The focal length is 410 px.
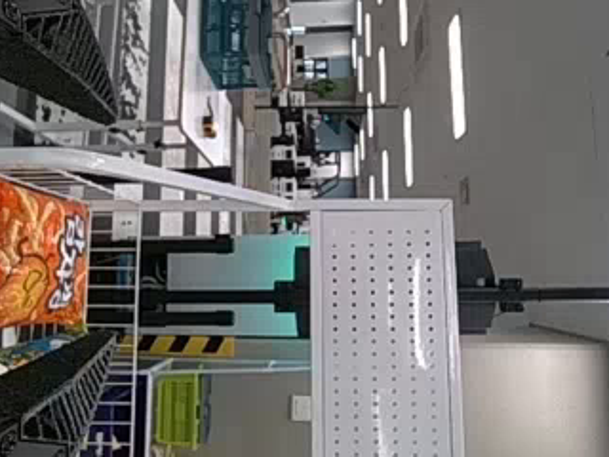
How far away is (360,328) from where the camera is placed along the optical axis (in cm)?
55.4

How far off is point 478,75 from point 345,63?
3.550 meters

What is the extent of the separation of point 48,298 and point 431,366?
0.478 m

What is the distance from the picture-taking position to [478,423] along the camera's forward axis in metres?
2.088

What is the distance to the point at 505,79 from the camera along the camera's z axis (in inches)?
134.09

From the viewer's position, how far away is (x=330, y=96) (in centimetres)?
703.3

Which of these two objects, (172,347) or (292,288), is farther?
(172,347)

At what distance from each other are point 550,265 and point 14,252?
9.623ft

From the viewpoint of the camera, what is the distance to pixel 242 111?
6.537m

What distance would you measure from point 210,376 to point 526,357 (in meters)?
1.585

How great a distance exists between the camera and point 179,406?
1797 millimetres

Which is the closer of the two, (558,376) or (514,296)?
(514,296)

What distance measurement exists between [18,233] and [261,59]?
163.8 cm

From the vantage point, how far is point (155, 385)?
1820 mm

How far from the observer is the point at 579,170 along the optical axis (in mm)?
2463

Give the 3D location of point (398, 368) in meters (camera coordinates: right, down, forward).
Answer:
(0.123, 0.184, 0.550)

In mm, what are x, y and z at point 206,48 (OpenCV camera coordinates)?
(-421, -773, 1736)

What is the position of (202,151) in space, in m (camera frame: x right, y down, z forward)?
(-0.414, -0.313, 1.650)

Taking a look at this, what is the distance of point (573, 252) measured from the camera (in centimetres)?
246.6

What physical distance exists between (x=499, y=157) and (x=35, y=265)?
3593 mm

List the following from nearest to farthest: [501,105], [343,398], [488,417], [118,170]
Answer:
[118,170] → [343,398] → [488,417] → [501,105]

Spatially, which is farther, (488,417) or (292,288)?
(488,417)

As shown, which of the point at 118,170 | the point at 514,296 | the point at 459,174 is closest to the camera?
the point at 118,170
